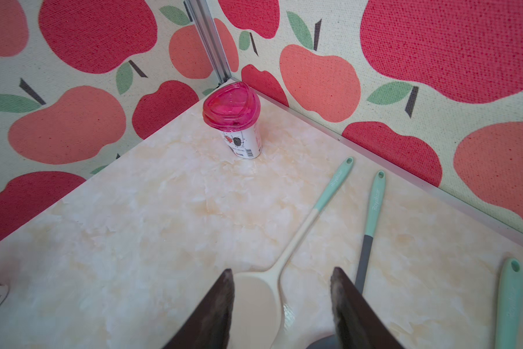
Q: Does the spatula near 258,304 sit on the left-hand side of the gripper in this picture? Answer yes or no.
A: yes
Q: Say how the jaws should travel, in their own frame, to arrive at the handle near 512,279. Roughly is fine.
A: It's 273 millimetres to the right, 125 millimetres down and 91 millimetres forward in the gripper's frame.
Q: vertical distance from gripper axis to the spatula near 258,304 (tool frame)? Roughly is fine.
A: The spatula near 258,304 is 177 millimetres down.
